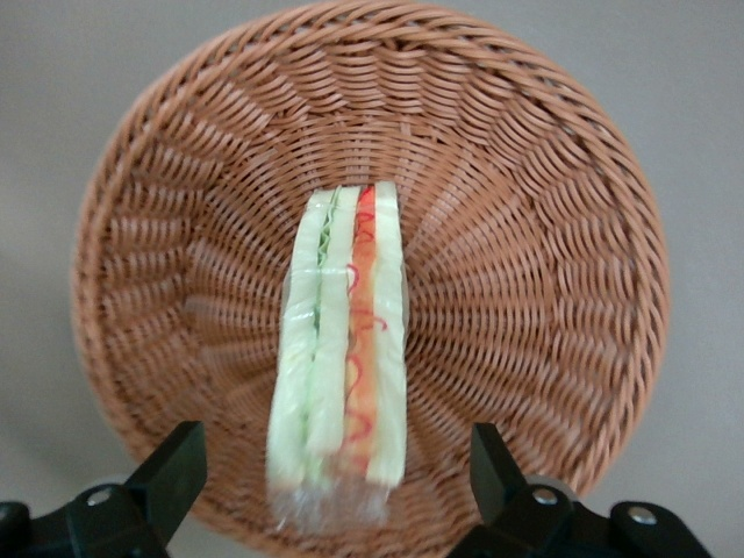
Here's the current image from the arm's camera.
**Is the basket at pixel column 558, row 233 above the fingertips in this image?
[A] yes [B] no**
A

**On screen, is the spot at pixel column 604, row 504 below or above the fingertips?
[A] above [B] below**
B

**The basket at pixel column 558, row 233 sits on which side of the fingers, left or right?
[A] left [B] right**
B

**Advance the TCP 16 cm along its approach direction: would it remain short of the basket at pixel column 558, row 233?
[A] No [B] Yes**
A

